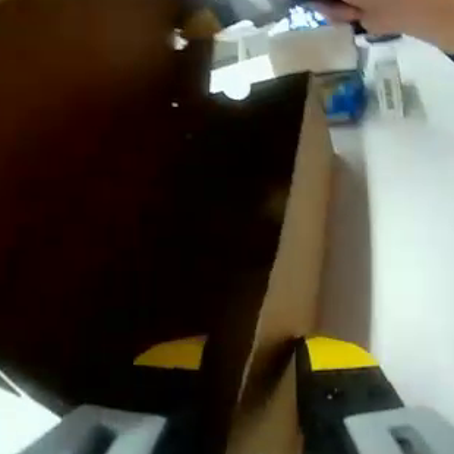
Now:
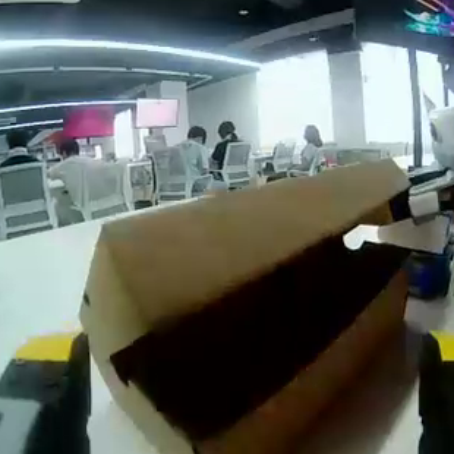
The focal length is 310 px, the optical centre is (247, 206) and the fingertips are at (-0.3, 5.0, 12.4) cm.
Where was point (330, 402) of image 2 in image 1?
[320, 283]
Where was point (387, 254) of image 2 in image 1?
[289, 86]
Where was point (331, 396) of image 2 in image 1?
[319, 275]
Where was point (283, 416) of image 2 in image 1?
[286, 335]
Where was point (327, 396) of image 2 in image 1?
[316, 278]
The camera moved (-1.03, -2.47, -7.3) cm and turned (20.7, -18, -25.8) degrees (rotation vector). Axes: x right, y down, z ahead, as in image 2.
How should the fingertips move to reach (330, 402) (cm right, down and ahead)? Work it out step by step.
Match in image 1: (320, 283)
Lens distortion: too large to triangulate
Depth by eye ~ 21.1 cm
Right of the camera ~ 6.8 cm
Down from the camera ~ 16.1 cm
Offset = (right, down, depth) - fingertips = (6.8, 16.1, 21.1) - (-0.3, 5.0, 12.4) = (7.1, 11.1, 8.7) cm
Between the fingers? no
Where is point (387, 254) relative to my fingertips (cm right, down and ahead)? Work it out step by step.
Match in image 1: (289, 86)
Lens distortion: too large to triangulate
Depth by eye ~ 31.0 cm
Right of the camera ~ 15.2 cm
Down from the camera ~ 5.2 cm
Offset = (right, down, depth) - fingertips = (15.2, 5.2, 31.0) - (-0.3, 5.0, 12.4) = (15.5, 0.2, 18.6) cm
Between the fingers? no
